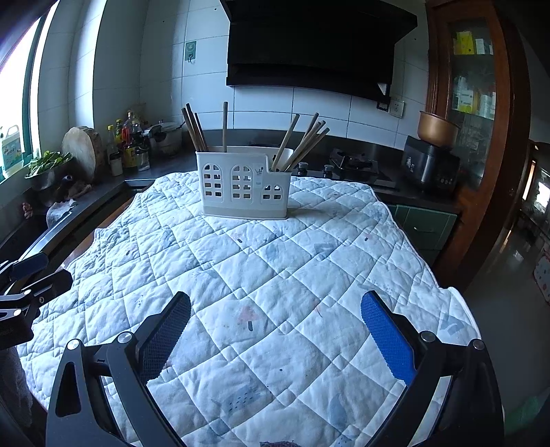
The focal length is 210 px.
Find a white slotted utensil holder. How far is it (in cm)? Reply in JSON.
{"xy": [237, 182], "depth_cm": 40.5}
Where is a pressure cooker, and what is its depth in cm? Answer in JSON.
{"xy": [165, 135], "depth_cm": 90.0}
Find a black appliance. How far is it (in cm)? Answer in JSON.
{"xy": [430, 166], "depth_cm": 71.2}
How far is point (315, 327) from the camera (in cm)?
24.2
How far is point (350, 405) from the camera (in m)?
0.153
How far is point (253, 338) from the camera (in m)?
0.226
